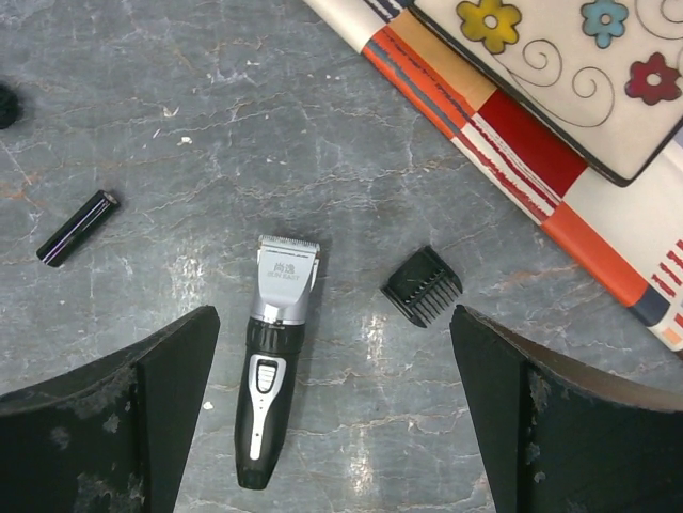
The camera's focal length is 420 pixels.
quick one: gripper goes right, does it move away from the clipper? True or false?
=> true
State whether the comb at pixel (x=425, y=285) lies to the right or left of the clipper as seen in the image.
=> right
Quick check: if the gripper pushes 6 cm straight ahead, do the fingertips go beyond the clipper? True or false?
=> false
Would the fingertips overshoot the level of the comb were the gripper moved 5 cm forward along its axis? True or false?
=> false
